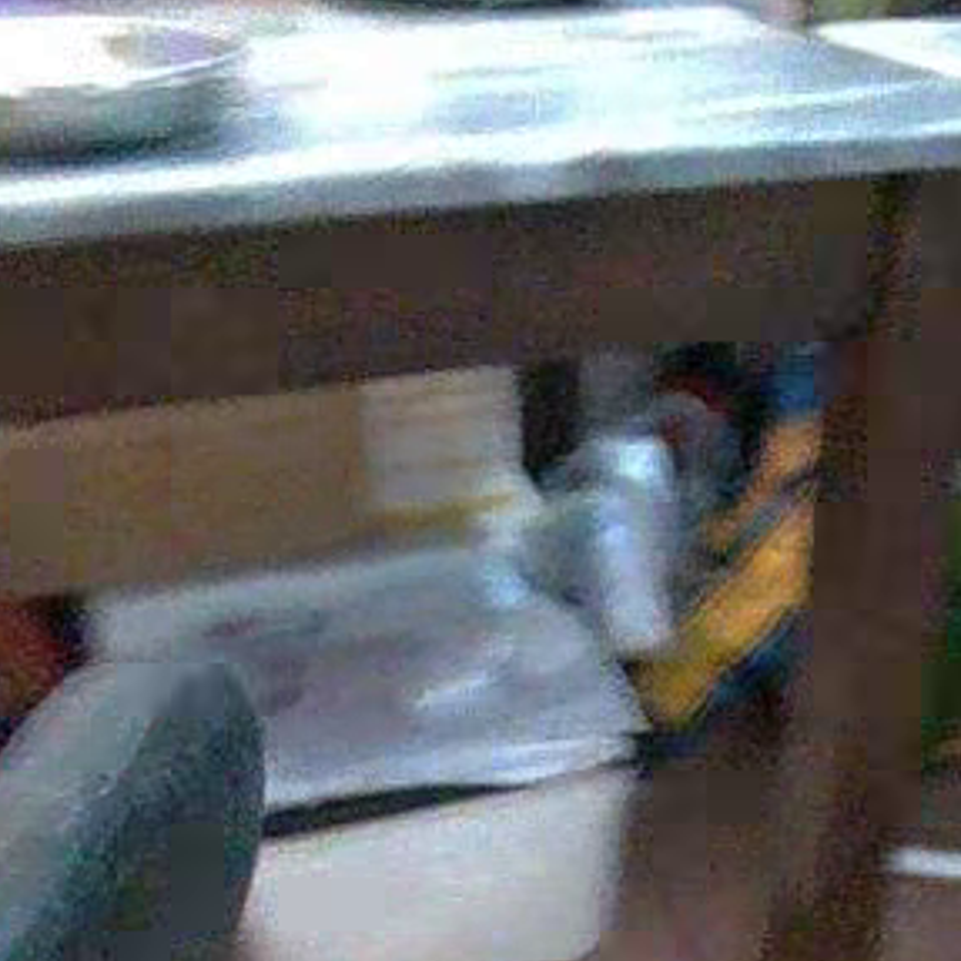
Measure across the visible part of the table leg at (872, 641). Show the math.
True span: about 7.0 cm
Endpoints: (810, 632), (925, 649)
Apparent span = sqrt((925 - 810)^2 + (649 - 632)^2) = 116 px
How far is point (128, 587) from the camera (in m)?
1.080
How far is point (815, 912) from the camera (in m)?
0.911
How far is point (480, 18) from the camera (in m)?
0.861
